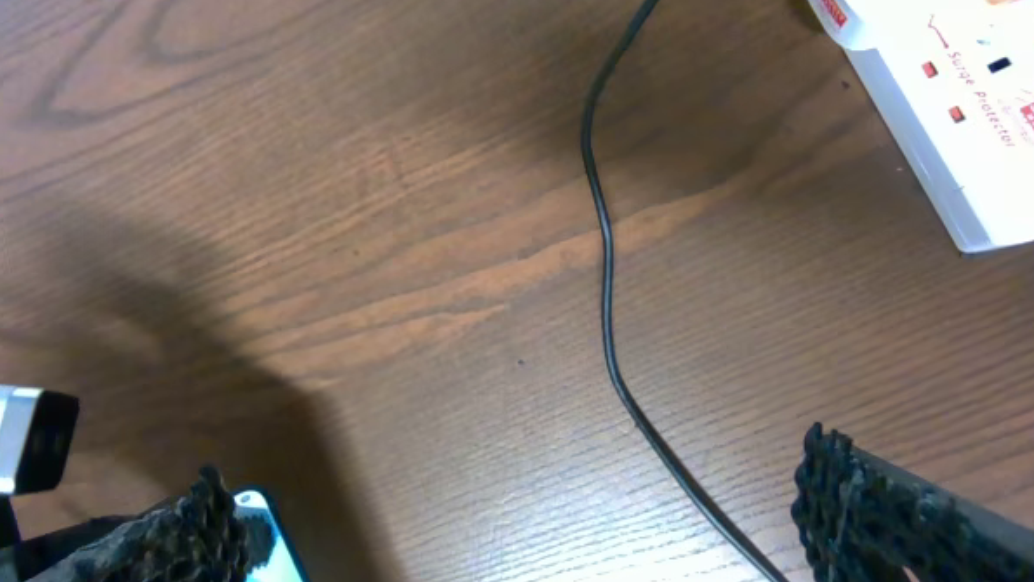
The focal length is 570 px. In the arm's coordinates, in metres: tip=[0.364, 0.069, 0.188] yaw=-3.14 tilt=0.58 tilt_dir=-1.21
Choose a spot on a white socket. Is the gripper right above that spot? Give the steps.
White socket: at (967, 99)
Spot straight below the gripper: (586, 416)
Offset right in the picture ≈ 0.163 m
Offset up in the picture ≈ 0.138 m
Picture right, in the arm's axes = (cos(yaw), sin(yaw)) = (cos(-3.14), sin(-3.14)) = (-1.000, -0.002)
Picture up, in the arm's axes = (-sin(yaw), cos(yaw)) = (0.002, -1.000)
Move = offset right × picture right + offset up × picture up = 0.163 × (-1.000, -0.002) + 0.138 × (0.002, -1.000) = (-0.163, -0.138) m
Target = tip + move = (0.364, 0.069) + (-0.163, -0.138) = (0.201, -0.069) m
Length of the move = √((-0.163)² + (-0.138)²) = 0.214 m
Lined up (within 0.02 m)? 0.214 ≥ 0.02, so no
